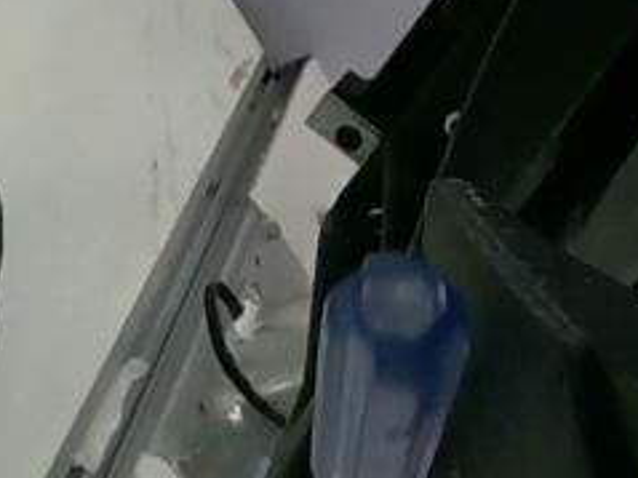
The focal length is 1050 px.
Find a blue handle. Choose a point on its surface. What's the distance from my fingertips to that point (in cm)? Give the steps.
Where the fingertips would meet: pixel (209, 200), depth: about 14.9 cm
Blue handle: pixel (385, 420), depth: about 11.8 cm
Forward = object depth - fingertip depth = 11.8 - 14.9 = -3.1 cm
Right of the fingertips: about 2.1 cm
Down from the fingertips: about 2.2 cm
Straight-line distance = sqrt(forward^2 + right^2 + down^2) = sqrt((-3.1)^2 + 2.1^2 + 2.2^2) = 4.3 cm
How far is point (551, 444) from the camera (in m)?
0.089
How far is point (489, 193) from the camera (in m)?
0.175
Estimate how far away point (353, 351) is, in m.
0.113
